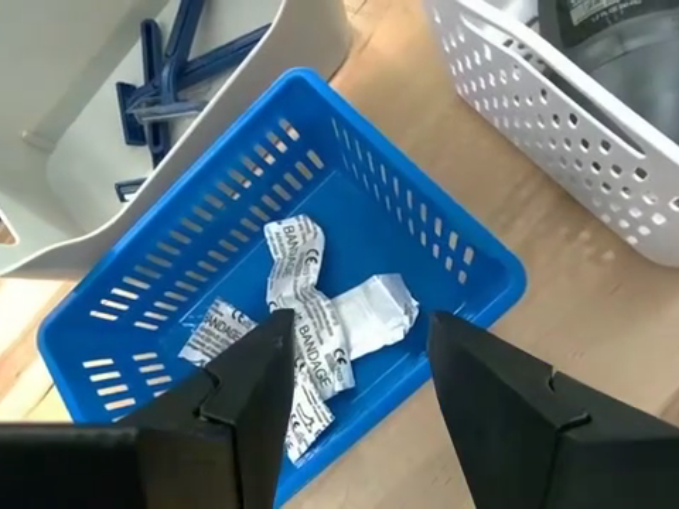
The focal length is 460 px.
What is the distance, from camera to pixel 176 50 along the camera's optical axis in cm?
23.1

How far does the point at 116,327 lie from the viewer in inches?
7.92

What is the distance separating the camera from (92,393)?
176mm

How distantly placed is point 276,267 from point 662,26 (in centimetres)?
16.0

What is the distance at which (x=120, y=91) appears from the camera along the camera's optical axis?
0.254 metres

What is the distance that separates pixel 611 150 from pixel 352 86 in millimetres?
133

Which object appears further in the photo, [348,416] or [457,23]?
[348,416]

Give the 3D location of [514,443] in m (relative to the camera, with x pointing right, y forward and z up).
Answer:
(0.026, 0.069, -0.028)

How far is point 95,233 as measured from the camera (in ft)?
0.570

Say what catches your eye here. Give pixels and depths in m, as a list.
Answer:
- blue tray (459, 242): 0.150 m

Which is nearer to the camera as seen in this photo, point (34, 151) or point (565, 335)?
point (565, 335)

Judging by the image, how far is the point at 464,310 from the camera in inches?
6.70

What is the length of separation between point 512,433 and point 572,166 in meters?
0.115

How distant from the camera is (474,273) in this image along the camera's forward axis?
158 millimetres

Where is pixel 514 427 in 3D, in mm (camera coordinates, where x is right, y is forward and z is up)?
(26, 69, -26)

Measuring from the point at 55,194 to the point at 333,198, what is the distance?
173 mm

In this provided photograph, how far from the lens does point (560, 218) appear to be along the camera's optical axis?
7.24 inches

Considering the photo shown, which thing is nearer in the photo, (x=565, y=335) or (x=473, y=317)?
(x=473, y=317)
